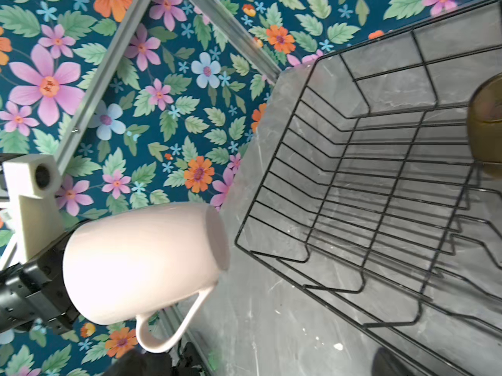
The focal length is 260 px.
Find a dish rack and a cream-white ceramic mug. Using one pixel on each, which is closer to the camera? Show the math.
Dish rack: pixel (379, 220), depth ≈ 38.1 cm
Cream-white ceramic mug: pixel (144, 257), depth ≈ 17.7 cm
Compare the depths: 17.7 < 38.1
Closer: cream-white ceramic mug
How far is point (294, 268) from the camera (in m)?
0.440
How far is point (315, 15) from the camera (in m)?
0.581
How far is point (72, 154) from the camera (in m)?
0.581
